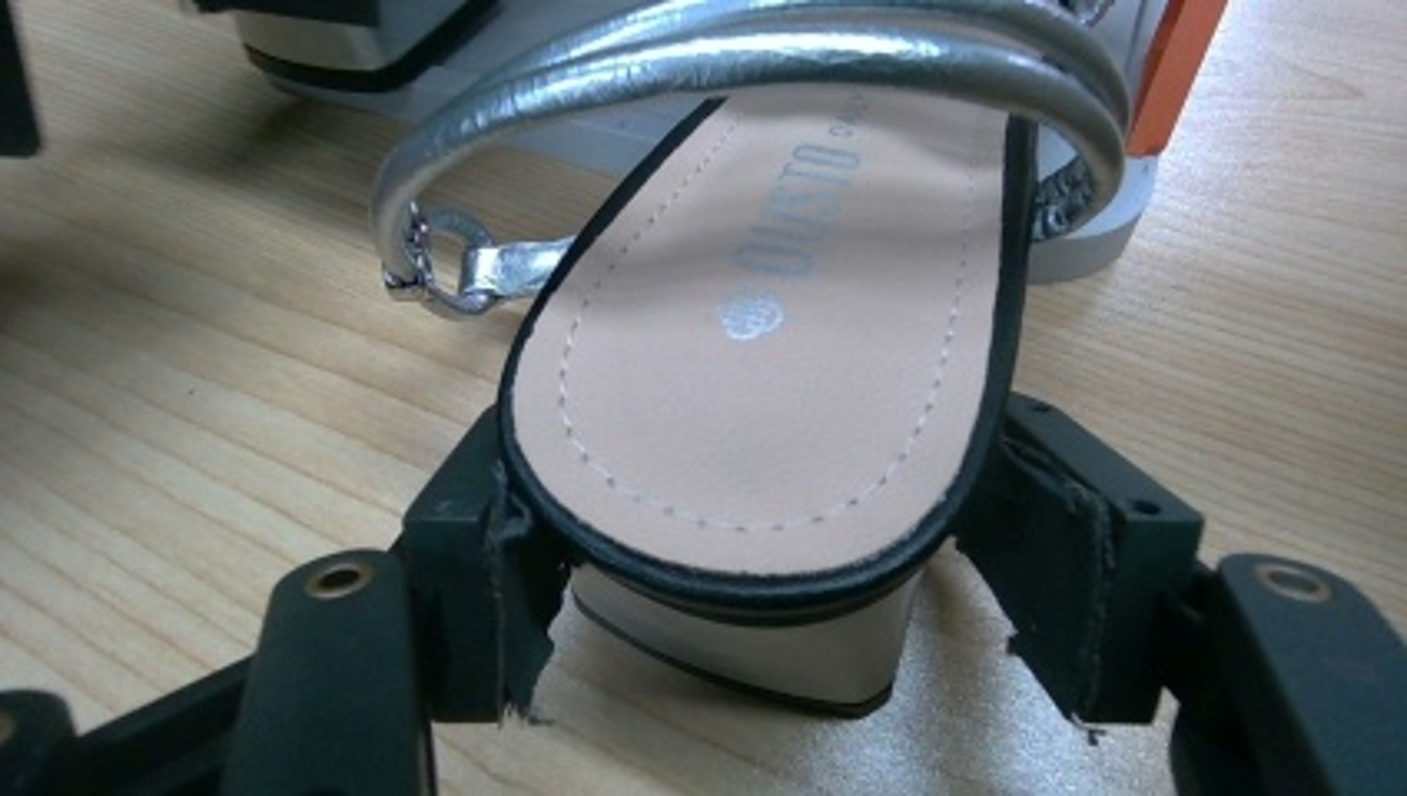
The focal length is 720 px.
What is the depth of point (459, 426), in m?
0.135
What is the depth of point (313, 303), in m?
0.155
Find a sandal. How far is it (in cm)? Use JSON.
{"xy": [754, 389], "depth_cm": 6.9}
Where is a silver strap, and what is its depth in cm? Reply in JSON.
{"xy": [731, 48], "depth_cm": 6.1}
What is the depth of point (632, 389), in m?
0.071
